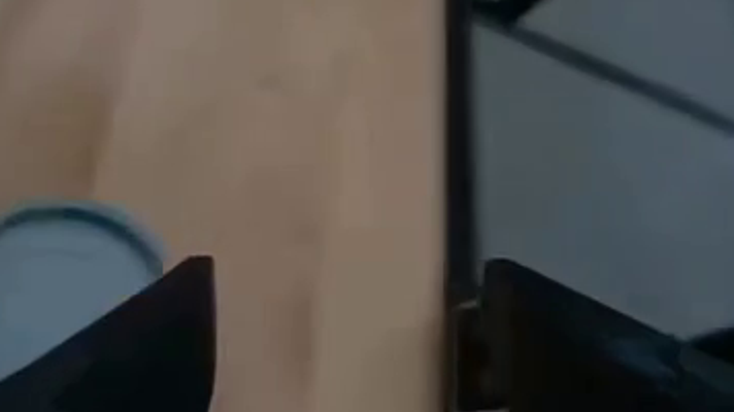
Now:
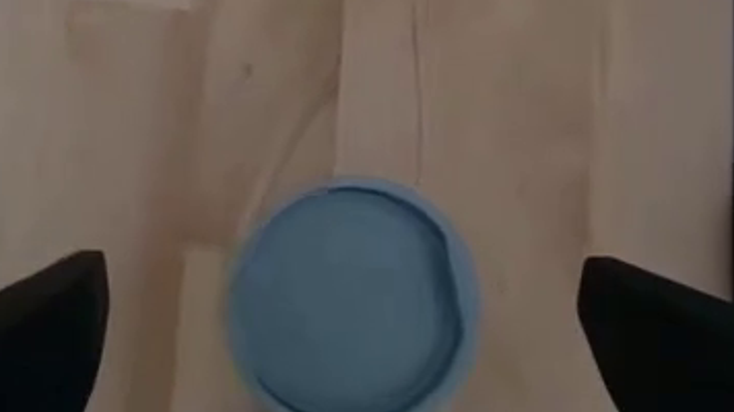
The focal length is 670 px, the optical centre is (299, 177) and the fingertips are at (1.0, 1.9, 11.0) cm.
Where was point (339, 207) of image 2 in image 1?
[62, 230]
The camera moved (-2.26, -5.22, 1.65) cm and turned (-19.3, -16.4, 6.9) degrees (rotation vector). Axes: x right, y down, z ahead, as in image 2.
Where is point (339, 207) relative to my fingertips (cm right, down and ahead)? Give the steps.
Match in image 1: (62, 230)
Lens distortion: small
Without the rotation = (62, 230) rotated by (19.3, 16.4, -6.9) degrees = (255, 19)
Parallax in y = 19 - 207 = -188 px
Pixels from centre = 19 - 177 = -158 px
Depth = (focal length · move down - pixels from centre · move ahead) / parallax = (670 · (-5.22) - (-158) · 1.65) / (-188) = (-3497.4 - (-260.7)) / (-188) = -3236.7 / (-188) = 17.2 cm
Right of the camera = (x - centre x) · depth / focal length = (339 - 299) · 17.2 / 670 = 1.0 cm
Down from the camera = (y - centre y) · depth / focal length = (207 - 177) · 17.2 / 670 = 0.8 cm
From the fingertips = (right, down, depth) - fingertips = (1.0, 0.8, 17.2) - (1.0, 1.9, 11.0) = (0.0, -1.1, 6.2) cm
Between the fingers? no
